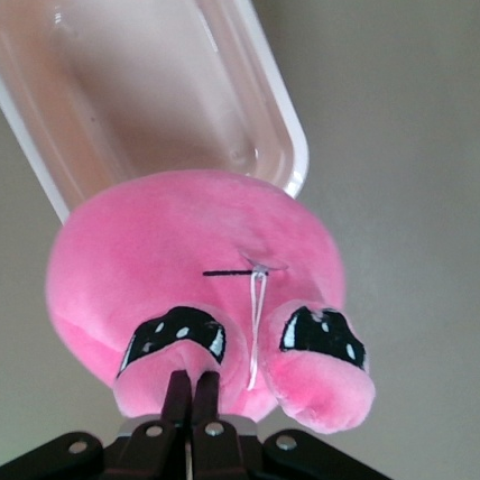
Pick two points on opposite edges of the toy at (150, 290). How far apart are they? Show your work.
Physical size ≈ 13.9 cm
Edges: (47, 282), (341, 307)
Size in pixels = √((341 - 47)² + (307 - 282)²) = 295 px
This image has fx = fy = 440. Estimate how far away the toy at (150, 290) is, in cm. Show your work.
Distance from the camera = focal length × physical size / size in pixels = 440 × 13.9 / 295 = 20.7 cm
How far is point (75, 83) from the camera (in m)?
0.509
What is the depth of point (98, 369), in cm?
19.6
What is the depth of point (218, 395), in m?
0.142
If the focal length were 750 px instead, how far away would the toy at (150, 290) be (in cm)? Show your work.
Distance from the camera = focal length × physical size / size in pixels = 750 × 13.9 / 295 = 35.3 cm
